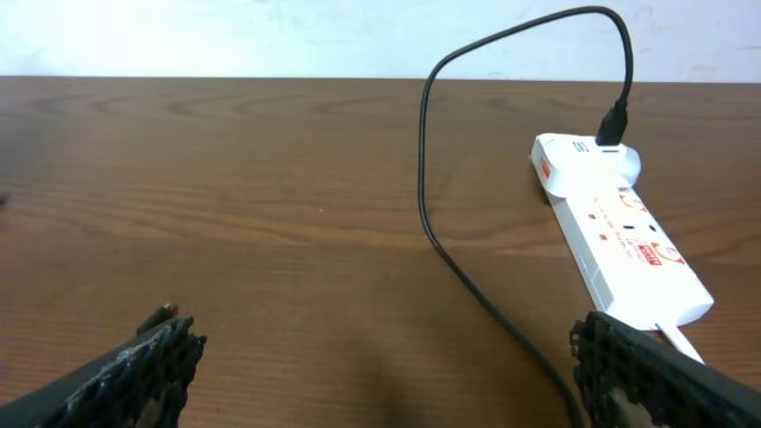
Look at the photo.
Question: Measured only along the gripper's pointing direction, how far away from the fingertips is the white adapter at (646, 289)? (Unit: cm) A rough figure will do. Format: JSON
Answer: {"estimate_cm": 12}

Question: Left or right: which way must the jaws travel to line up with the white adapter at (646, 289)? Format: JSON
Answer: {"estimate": "right"}

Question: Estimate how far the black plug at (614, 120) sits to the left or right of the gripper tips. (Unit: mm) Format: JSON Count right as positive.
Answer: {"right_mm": 177}

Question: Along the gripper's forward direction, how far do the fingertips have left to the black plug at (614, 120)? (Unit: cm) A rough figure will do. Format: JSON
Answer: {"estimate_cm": 22}

